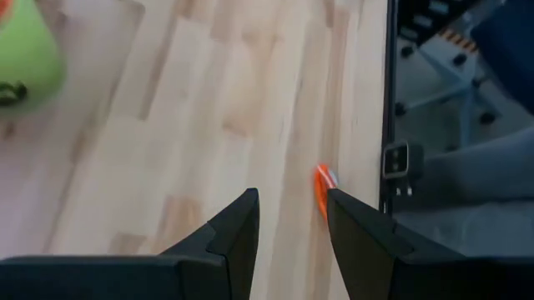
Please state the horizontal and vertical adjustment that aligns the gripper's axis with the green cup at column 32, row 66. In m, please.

It's 0.231 m to the left and 0.046 m up in the gripper's frame.

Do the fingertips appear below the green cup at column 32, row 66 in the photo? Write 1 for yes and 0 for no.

1.

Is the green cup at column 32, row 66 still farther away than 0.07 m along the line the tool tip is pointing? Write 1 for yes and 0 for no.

1

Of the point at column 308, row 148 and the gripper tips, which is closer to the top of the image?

The point at column 308, row 148 is nearer the top of the image than the gripper tips.

